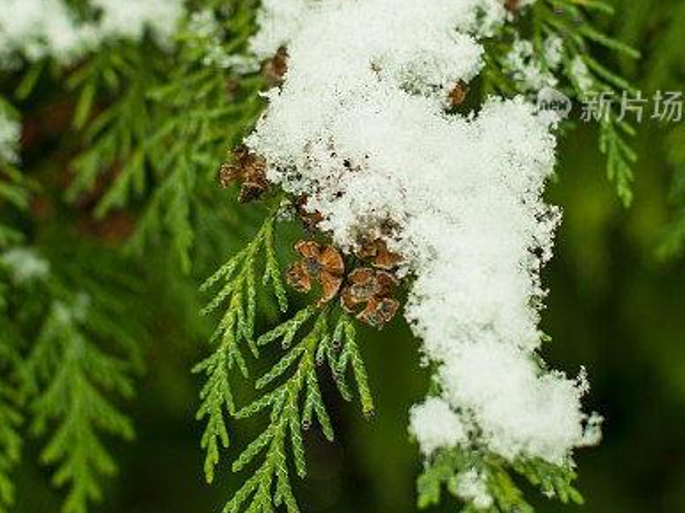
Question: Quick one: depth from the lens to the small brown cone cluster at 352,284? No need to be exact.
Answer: around 21 cm

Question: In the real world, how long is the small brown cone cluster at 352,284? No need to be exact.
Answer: around 2 cm

